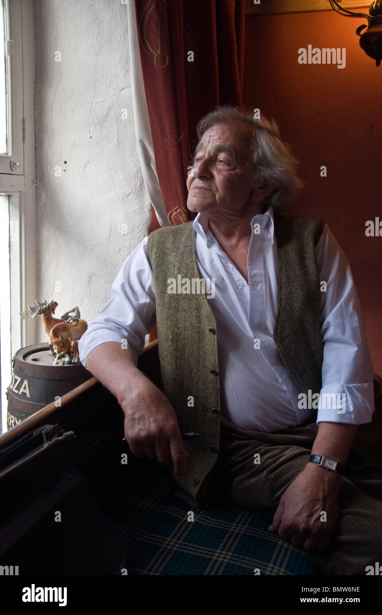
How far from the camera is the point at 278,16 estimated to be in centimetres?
203

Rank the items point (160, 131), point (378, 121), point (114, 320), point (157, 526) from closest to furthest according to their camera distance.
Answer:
point (157, 526) → point (114, 320) → point (160, 131) → point (378, 121)

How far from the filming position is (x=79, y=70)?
5.84 feet

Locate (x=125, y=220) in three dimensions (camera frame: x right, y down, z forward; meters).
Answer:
(-0.25, -0.33, 1.81)

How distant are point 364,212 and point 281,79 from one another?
674 mm

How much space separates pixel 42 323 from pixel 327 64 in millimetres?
1578

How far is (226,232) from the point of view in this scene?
1.48 metres

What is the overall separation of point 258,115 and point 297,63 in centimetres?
65

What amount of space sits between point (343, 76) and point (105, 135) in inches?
40.8

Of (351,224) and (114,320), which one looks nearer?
(114,320)

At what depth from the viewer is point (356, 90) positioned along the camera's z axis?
200cm

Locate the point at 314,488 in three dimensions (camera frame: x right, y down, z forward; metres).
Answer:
(0.30, 0.43, 1.15)

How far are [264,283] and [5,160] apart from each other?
3.38 ft

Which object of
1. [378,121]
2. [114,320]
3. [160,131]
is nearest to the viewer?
[114,320]

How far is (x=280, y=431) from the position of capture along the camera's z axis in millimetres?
1357

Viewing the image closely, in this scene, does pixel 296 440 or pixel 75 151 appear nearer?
pixel 296 440

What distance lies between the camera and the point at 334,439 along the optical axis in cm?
122

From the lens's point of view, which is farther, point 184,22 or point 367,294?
point 367,294

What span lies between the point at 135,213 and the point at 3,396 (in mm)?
865

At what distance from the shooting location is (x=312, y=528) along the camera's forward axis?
111 cm

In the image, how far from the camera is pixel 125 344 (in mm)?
1298

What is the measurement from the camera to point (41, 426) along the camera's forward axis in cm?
104

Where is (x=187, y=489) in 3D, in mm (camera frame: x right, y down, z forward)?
(-9, 473, 1248)
